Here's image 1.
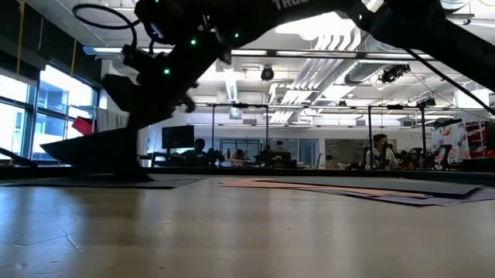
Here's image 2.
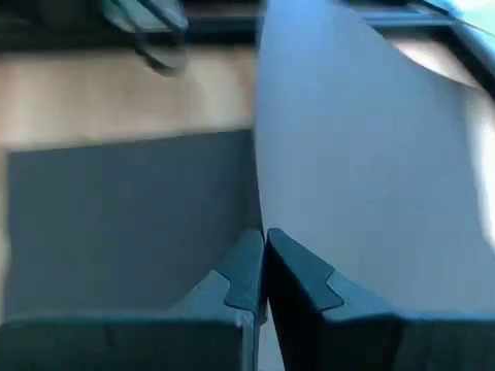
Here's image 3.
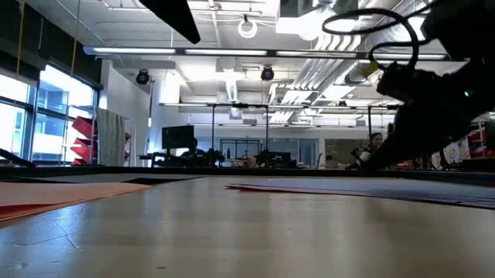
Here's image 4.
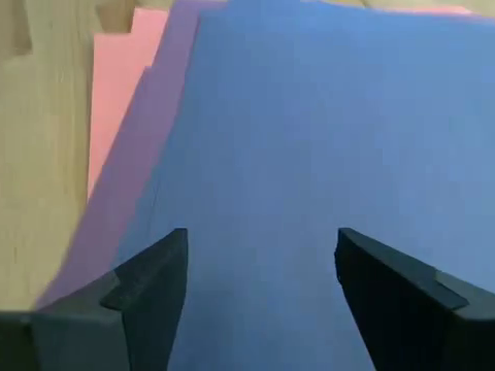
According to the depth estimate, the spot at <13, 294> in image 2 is 15.7 cm from the camera.
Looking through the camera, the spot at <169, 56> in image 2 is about 25.7 cm away.
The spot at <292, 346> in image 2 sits 7.6 cm from the camera.
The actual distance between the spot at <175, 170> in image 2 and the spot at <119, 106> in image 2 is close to 6.1 cm.
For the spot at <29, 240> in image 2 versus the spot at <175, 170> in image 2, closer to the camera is the spot at <29, 240> in image 2.
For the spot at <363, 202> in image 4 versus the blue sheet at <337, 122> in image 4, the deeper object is the blue sheet at <337, 122> in image 4.
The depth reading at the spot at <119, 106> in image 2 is 22.3 cm.
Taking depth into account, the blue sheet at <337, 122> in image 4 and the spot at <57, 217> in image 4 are 14.2 cm apart.
